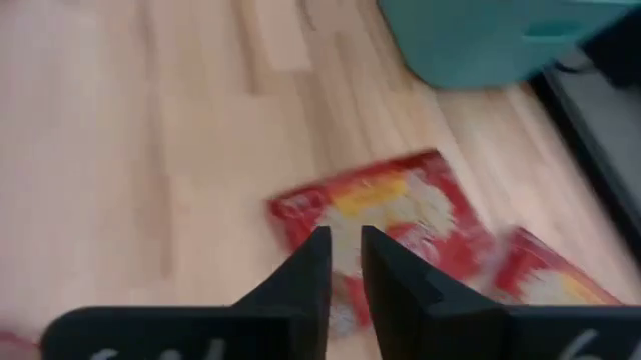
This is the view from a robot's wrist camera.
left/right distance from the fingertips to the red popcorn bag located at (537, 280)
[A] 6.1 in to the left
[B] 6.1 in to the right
B
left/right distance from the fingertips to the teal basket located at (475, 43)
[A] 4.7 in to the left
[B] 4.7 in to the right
B
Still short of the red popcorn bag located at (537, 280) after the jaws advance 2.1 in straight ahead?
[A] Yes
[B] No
A
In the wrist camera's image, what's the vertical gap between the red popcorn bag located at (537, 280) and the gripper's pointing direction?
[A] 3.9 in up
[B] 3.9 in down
B
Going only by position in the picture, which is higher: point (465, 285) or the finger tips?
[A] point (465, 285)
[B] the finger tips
B
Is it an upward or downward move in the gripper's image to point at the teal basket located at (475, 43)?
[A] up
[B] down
A
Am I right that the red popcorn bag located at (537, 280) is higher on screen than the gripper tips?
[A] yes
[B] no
B
